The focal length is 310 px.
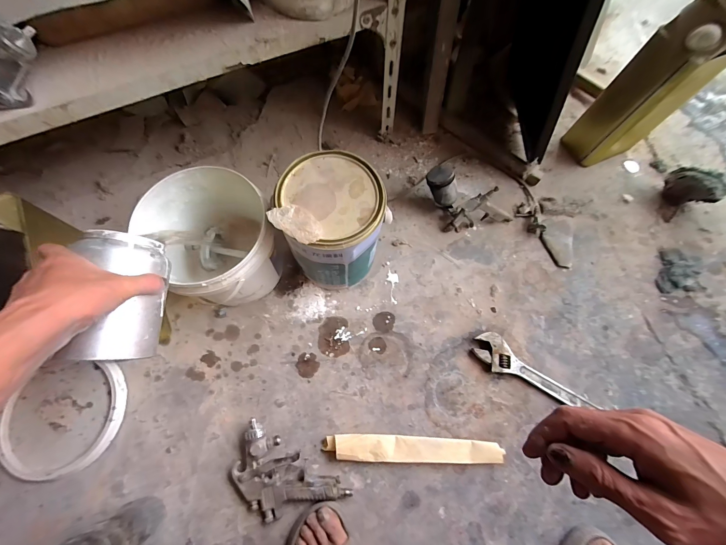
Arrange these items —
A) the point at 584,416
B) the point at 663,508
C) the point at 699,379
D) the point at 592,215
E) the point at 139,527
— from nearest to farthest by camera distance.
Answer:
the point at 663,508, the point at 584,416, the point at 139,527, the point at 699,379, the point at 592,215

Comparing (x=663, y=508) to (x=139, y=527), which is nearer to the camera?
(x=663, y=508)

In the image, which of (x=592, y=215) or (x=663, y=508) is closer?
(x=663, y=508)

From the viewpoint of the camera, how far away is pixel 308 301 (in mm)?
617

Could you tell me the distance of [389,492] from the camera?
51.6 cm

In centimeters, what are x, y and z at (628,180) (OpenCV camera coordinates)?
(71.6, -24.7, 82.8)

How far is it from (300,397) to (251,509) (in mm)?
179

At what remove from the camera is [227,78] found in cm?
77.6

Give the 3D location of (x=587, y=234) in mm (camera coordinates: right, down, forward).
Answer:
(537, -92, 734)

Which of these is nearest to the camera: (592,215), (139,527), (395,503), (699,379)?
(139,527)

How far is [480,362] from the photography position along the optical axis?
0.586 m

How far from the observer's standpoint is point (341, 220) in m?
0.439

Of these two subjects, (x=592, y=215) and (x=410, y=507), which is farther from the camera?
(x=592, y=215)

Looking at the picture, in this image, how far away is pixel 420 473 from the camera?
0.523 metres

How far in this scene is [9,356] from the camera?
0.693ft

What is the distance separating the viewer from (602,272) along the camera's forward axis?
2.239ft

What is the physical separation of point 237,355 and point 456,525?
0.474m

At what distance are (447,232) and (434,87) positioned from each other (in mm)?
324

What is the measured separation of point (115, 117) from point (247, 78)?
0.336 m

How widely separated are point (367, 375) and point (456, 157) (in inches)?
22.54

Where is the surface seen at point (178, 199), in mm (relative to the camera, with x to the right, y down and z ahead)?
(-317, -125, 527)

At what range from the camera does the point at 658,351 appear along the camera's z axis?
0.624 m

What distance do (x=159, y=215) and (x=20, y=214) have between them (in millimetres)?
154
